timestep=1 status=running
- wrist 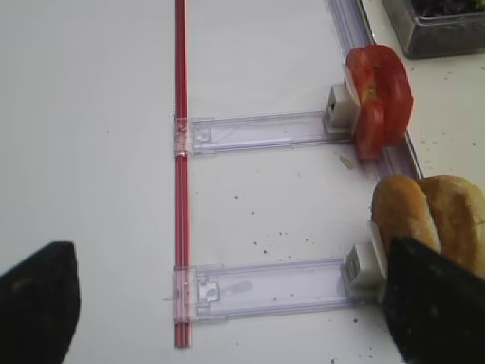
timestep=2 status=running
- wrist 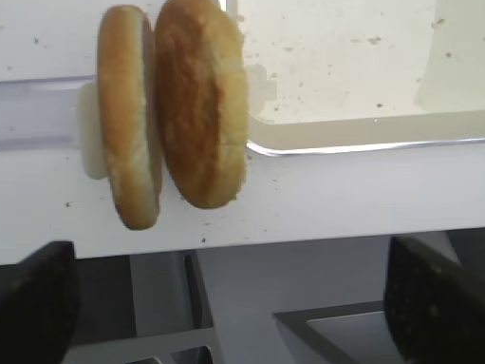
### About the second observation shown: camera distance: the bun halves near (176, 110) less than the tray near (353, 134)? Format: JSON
{"answer": true}

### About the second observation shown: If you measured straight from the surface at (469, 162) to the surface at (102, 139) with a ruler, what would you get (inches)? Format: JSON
{"answer_in": 8.2}

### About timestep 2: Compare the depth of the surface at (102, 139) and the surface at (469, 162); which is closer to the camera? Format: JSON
{"answer": "surface at (102, 139)"}

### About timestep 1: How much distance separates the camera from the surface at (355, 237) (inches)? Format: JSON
{"answer_in": 14.0}

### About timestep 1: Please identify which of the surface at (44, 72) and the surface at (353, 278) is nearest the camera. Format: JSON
{"answer": "surface at (353, 278)"}

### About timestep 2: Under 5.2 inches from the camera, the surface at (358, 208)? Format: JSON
{"answer": false}

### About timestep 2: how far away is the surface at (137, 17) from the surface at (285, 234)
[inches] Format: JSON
{"answer_in": 6.1}

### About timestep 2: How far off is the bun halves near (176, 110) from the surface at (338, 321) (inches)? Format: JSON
{"answer_in": 13.9}

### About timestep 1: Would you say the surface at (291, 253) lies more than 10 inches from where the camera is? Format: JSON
{"answer": true}

